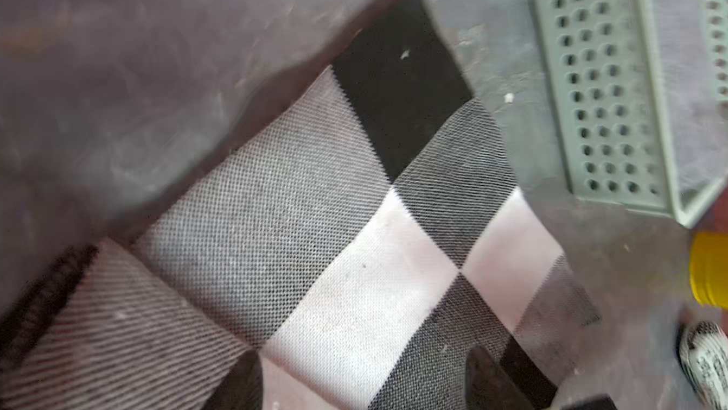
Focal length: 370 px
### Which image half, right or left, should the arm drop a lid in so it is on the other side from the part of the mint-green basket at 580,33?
left

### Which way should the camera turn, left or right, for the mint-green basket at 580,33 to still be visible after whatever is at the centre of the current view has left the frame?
right

